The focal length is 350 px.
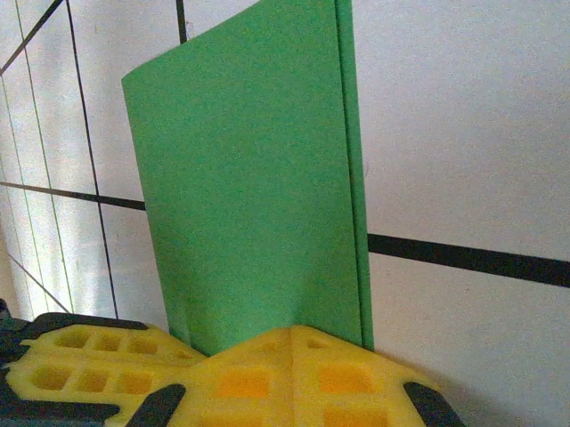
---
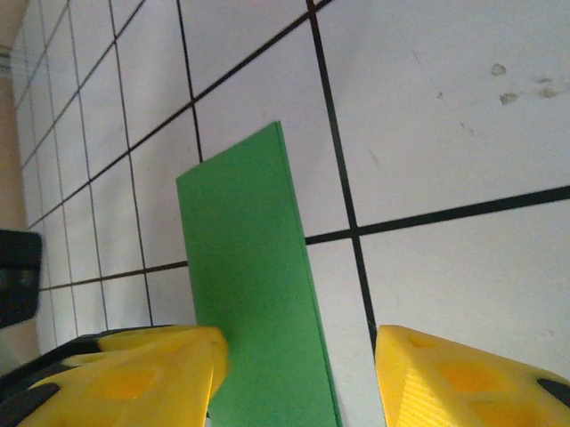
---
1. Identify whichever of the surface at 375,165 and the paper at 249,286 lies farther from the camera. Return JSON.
{"result": "paper at 249,286"}
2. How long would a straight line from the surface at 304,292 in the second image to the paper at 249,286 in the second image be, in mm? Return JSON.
{"result_mm": 39}
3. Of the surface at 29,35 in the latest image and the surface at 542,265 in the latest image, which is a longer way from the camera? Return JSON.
{"result": "surface at 29,35 in the latest image"}
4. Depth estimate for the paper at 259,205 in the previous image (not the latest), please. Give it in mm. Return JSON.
{"result_mm": 83}
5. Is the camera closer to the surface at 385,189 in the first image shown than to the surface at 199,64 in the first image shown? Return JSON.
{"result": true}
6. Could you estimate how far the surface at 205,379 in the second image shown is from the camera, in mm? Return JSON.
{"result_mm": 88}
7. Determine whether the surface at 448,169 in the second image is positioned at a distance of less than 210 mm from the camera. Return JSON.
{"result": true}
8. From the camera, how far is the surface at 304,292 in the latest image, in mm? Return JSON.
{"result_mm": 167}
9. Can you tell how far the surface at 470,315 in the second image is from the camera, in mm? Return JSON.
{"result_mm": 117}
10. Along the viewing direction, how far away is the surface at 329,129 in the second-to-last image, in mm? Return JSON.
{"result_mm": 65}
